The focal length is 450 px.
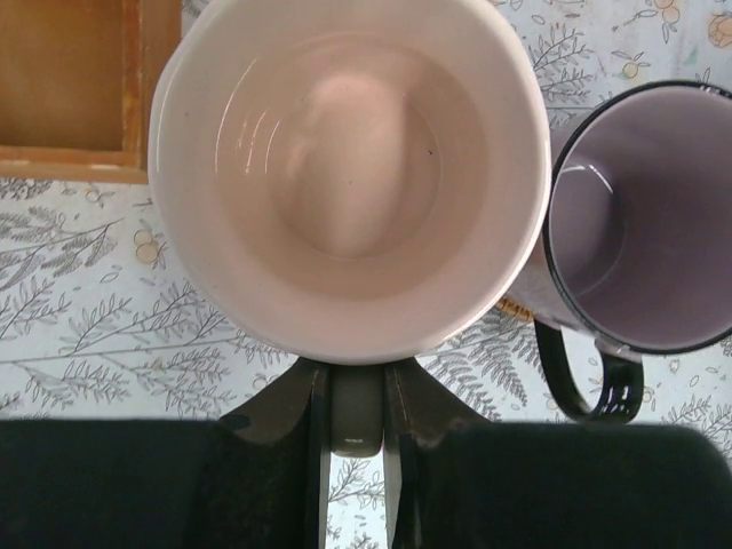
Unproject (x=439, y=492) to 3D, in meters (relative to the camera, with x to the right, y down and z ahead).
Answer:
(0.007, 0.021, 0.045)

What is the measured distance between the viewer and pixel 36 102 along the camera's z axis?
204mm

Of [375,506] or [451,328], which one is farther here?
[375,506]

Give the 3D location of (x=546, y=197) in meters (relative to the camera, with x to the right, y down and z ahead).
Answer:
(0.038, -0.018, 0.096)

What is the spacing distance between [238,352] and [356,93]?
0.491 feet

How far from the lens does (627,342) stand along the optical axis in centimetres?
14.5

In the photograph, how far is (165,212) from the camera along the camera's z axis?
9.6 centimetres

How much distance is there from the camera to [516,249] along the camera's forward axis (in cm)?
9.8

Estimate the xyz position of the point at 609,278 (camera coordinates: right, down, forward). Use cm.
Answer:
(11.9, -0.1, 22.0)

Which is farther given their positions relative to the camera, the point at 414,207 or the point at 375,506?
the point at 375,506

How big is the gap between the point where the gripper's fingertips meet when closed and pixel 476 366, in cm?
11.2

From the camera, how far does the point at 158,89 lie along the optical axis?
0.301ft

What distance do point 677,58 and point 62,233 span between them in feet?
1.08

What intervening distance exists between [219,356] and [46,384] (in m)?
0.09

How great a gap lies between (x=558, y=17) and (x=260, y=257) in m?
0.21

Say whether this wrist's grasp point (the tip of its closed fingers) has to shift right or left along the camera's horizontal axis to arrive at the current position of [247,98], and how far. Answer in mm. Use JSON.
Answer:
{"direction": "left", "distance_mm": 26}

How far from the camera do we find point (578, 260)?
223 millimetres

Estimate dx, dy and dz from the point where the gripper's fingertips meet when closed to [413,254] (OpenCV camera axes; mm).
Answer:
(16, -26, -25)

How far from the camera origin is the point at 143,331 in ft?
0.72

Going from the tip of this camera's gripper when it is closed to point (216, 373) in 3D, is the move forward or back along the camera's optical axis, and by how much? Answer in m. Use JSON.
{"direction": "forward", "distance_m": 0.075}

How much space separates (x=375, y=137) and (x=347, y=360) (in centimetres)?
6.3

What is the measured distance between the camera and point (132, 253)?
216 millimetres

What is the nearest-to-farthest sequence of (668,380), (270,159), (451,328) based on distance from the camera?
(451,328)
(270,159)
(668,380)

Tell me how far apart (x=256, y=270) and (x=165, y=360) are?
0.457ft

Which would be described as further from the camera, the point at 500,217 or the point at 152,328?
the point at 152,328

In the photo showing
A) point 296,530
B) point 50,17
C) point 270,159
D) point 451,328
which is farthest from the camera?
point 50,17

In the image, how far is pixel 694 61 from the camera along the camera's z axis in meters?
0.24
